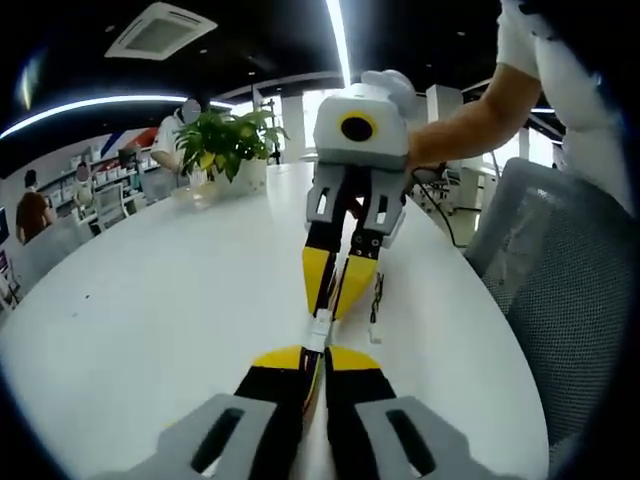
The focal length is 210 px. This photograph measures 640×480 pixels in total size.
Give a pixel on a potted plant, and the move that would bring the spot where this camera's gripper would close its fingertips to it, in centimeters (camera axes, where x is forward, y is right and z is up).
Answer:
(226, 141), offset (41.5, -27.1, 37.9)

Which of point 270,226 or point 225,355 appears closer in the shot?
point 225,355

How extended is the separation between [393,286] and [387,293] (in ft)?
0.05

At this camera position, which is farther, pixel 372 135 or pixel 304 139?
pixel 304 139

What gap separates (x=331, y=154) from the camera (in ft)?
0.54

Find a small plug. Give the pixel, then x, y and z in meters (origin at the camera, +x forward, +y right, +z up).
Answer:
(375, 330), at (0.163, 0.049, -0.068)

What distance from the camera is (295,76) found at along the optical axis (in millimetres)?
4044

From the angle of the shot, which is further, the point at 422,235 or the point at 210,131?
the point at 210,131

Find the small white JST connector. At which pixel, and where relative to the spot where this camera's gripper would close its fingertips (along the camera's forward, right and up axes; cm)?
(320, 328), offset (1.3, 0.5, -0.3)

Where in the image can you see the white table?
(149, 300)

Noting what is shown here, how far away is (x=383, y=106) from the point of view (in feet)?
0.38

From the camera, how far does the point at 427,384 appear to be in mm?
111

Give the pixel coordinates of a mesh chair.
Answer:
[570, 260]

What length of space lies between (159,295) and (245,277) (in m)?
0.12

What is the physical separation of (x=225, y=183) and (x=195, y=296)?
1.656 ft

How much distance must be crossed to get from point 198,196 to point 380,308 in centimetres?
63.6

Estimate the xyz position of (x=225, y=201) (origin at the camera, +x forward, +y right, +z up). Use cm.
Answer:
(64.3, -30.3, 15.9)

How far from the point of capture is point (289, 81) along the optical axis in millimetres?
4173

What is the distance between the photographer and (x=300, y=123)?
488.6 centimetres

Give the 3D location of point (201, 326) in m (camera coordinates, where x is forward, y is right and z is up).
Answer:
(0.173, -0.112, -0.075)

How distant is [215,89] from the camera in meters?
3.85

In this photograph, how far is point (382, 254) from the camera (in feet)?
0.91
